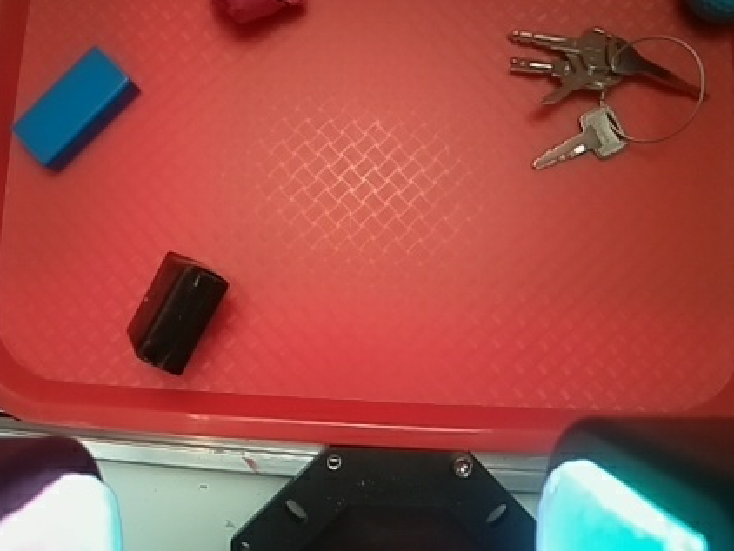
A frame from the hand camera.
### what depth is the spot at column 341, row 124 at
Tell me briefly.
That's 28.3 centimetres.

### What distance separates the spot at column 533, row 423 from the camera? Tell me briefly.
I'd estimate 27.1 centimetres.

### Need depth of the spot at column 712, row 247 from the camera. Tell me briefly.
The depth is 29.0 centimetres.

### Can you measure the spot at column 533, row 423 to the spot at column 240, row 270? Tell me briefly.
About 15.4 centimetres.

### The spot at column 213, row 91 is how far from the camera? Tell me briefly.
Depth: 28.0 centimetres.

